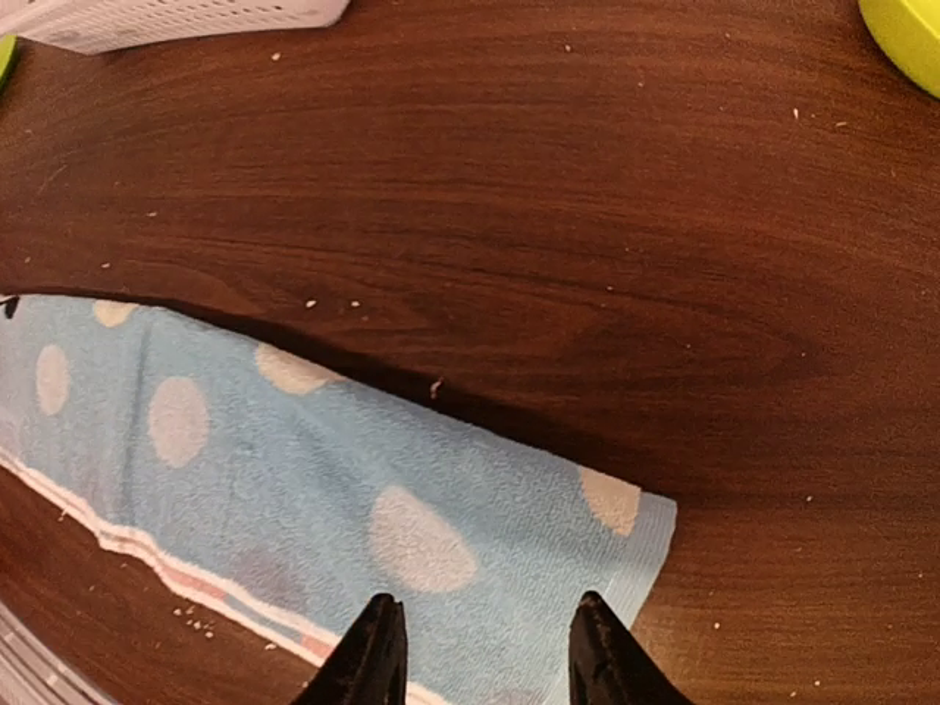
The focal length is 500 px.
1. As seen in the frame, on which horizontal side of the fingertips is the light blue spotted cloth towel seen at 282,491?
left
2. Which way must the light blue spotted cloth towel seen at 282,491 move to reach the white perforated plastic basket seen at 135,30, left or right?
left
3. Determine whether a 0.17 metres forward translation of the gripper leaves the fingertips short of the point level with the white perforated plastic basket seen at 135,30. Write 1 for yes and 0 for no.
1
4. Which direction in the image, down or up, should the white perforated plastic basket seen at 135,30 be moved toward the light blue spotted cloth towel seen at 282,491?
down
